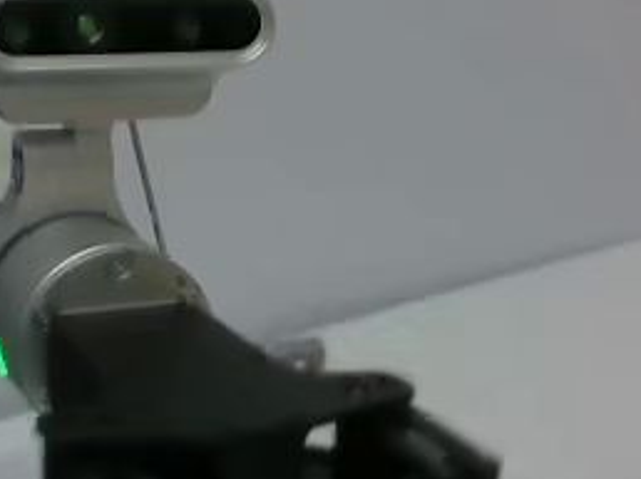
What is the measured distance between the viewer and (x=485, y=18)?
91.9 cm

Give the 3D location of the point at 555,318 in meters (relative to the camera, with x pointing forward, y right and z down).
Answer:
(0.848, 0.130, 0.044)

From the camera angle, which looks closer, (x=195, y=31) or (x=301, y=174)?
(x=195, y=31)

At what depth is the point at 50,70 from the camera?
43.4 cm

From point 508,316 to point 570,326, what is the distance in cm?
4.5

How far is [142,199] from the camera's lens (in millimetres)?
895

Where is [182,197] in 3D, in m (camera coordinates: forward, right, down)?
(0.899, -0.083, -0.026)

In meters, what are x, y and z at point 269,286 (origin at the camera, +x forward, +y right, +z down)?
(0.924, -0.031, 0.029)

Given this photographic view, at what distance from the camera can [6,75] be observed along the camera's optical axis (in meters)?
0.432

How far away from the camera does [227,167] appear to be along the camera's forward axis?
2.961 feet

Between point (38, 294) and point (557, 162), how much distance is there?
1.833 ft

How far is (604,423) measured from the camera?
0.693 metres

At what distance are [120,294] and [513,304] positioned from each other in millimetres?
477

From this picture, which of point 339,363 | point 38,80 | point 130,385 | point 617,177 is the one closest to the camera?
point 130,385

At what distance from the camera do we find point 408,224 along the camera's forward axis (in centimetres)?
93.6

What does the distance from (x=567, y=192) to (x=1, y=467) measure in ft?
1.295

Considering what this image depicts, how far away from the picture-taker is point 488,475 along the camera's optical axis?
1.228ft

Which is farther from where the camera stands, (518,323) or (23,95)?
(518,323)

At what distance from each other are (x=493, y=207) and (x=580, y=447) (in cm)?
29.8

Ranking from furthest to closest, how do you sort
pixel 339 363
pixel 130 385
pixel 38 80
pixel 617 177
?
pixel 617 177
pixel 339 363
pixel 38 80
pixel 130 385

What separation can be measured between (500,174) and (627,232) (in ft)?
0.305

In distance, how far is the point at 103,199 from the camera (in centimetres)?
48.7
